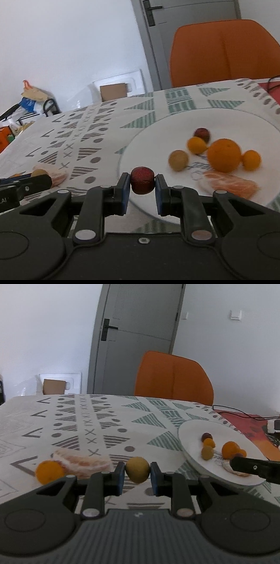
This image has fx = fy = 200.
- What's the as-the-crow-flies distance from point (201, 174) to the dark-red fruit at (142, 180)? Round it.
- 13 centimeters
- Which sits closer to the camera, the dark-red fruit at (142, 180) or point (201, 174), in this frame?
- the dark-red fruit at (142, 180)
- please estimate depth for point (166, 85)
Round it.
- 167 centimeters
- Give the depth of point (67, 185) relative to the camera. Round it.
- 28 centimeters
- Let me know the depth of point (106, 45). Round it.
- 154 centimeters
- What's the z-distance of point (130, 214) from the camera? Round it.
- 21 centimeters
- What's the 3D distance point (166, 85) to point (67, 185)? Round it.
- 153 centimeters
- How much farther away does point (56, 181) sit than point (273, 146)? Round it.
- 9 centimeters
